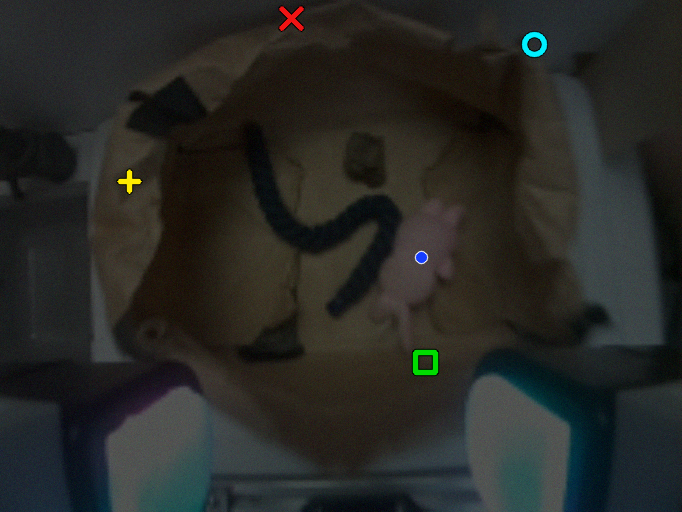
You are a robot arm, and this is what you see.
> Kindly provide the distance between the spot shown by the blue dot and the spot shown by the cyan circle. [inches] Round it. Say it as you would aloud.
seven inches
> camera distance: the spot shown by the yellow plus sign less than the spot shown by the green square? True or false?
true
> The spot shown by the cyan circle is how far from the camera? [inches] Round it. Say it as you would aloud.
nine inches
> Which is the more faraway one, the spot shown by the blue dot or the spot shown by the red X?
the spot shown by the blue dot
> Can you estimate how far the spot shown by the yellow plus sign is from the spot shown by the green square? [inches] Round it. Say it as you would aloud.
eight inches
